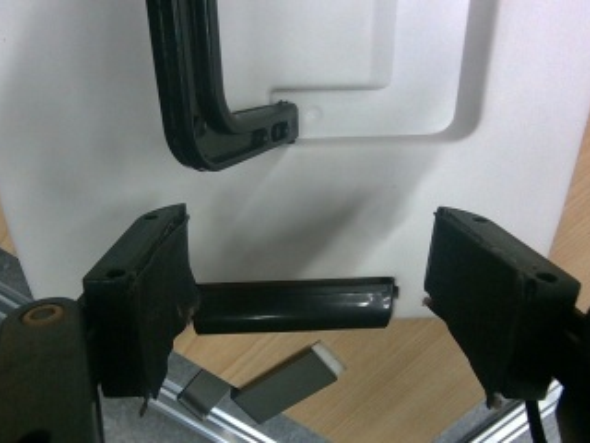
Which is closest to the camera between the spot at pixel x=120, y=353 and the black latch @ x=294, y=307?
the spot at pixel x=120, y=353
From this vantage point, how far off is the spot at pixel x=93, y=72?
roughly 4 inches
Which is farther out, the spot at pixel x=235, y=198 or the spot at pixel x=500, y=368?
the spot at pixel x=235, y=198
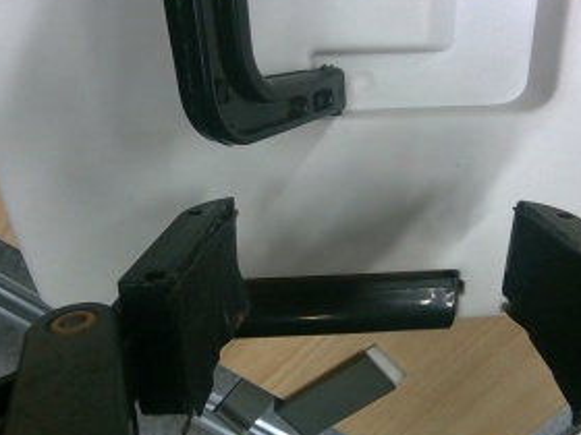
From this vantage point, how far off is the spot at pixel x=28, y=36?
roughly 4 inches
Which is farther out, the white lid @ x=538, y=125 or the spot at pixel x=63, y=357?
the white lid @ x=538, y=125
